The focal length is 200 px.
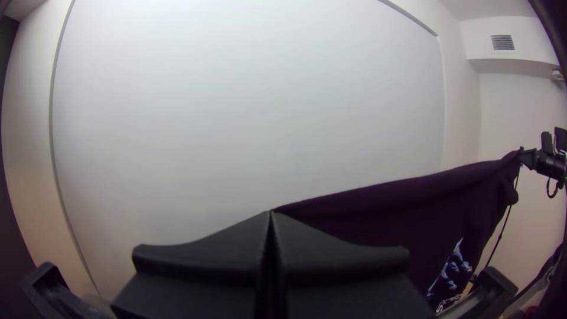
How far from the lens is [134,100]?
52.3 cm

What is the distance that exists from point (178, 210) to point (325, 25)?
83.4 cm

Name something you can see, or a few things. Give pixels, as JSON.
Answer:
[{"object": "shirt", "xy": [401, 206]}]

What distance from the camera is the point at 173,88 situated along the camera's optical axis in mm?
546

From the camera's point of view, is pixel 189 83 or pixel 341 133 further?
pixel 341 133

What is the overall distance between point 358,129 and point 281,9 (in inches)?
20.62

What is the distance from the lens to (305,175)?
670 millimetres

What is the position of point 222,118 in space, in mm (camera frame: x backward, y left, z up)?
(-590, 140, 135)

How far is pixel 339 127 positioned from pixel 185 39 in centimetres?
60.2

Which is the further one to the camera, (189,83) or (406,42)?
(406,42)

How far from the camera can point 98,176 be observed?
1.711ft

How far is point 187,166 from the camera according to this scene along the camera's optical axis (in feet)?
1.923

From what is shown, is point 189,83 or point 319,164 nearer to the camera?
point 189,83

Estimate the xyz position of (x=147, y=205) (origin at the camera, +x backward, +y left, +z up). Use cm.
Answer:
(-57.4, 39.7, -13.9)

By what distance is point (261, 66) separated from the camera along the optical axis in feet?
1.947

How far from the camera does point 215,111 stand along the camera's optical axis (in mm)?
582

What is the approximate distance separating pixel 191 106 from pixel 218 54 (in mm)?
184

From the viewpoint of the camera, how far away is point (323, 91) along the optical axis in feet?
2.116
